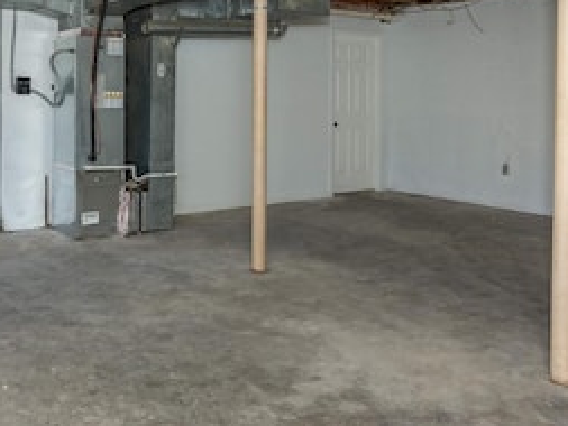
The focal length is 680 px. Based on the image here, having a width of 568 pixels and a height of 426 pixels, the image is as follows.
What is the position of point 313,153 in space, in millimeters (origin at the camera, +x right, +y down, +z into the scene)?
(325, -723, 7976)

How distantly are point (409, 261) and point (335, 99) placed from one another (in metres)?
3.53

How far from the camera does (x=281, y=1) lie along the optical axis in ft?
19.2

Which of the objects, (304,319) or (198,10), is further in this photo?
(198,10)

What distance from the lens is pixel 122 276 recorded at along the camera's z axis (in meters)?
4.60

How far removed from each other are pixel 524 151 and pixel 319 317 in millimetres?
4386

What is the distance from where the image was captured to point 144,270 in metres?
4.77

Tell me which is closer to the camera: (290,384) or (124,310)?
(290,384)

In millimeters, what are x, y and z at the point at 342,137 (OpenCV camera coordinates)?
(710, -966, 8496)

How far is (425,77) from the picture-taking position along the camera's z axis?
8.35 metres

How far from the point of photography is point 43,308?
3.92 m

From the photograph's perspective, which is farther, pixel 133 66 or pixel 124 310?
pixel 133 66

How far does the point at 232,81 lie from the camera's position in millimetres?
7225

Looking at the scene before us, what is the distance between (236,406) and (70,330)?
119 centimetres

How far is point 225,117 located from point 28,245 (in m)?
2.65

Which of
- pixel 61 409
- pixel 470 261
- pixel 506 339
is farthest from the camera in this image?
pixel 470 261

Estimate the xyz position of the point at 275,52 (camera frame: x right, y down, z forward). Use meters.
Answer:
(-0.11, -1.83, 7.53)

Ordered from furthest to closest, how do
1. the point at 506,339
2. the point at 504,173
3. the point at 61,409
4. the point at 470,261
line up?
the point at 504,173, the point at 470,261, the point at 506,339, the point at 61,409

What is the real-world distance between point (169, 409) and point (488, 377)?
1425 millimetres

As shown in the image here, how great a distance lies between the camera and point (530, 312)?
4.15 meters

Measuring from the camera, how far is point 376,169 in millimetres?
8875

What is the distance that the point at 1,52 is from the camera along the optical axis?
5707 millimetres

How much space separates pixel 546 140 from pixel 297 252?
333 centimetres
